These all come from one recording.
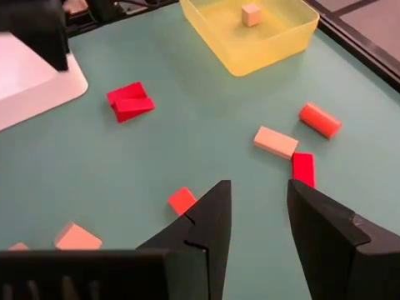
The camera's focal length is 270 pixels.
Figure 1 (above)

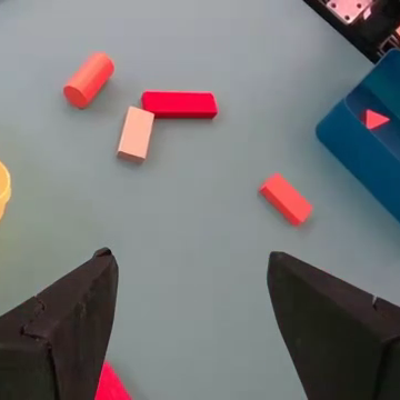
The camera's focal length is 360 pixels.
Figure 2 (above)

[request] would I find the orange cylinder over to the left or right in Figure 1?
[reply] Right.
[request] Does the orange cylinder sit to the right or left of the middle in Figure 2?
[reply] Left.
